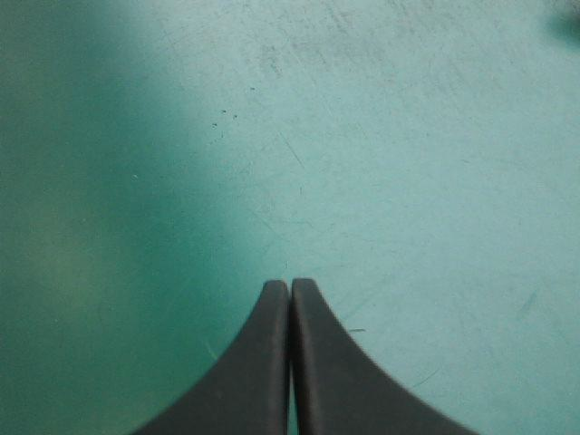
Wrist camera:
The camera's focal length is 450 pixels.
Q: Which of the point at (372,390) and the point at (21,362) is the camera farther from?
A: the point at (21,362)
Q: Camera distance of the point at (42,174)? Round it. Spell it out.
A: thirty-four centimetres
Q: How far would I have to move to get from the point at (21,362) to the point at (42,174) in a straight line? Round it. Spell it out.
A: fourteen centimetres
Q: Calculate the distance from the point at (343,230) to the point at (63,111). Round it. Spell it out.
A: twenty-five centimetres
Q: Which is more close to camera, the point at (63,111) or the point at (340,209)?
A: the point at (340,209)
